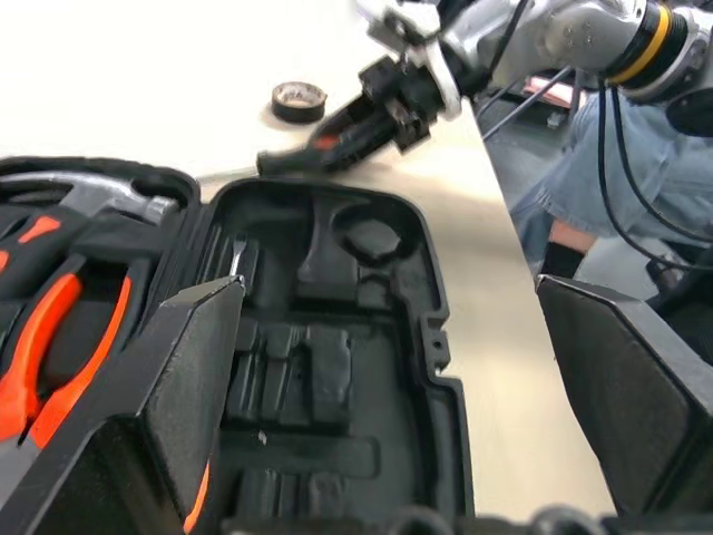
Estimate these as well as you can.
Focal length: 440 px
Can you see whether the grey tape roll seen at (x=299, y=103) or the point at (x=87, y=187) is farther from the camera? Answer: the grey tape roll seen at (x=299, y=103)
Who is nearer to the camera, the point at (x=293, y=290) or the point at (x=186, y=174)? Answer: the point at (x=293, y=290)
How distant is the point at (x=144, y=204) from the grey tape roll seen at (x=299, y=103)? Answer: 7 in
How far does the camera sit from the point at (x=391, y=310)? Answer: 10 in
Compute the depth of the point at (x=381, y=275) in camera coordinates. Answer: 10 in
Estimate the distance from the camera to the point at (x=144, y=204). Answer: 10 in
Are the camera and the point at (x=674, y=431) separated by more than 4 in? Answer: no
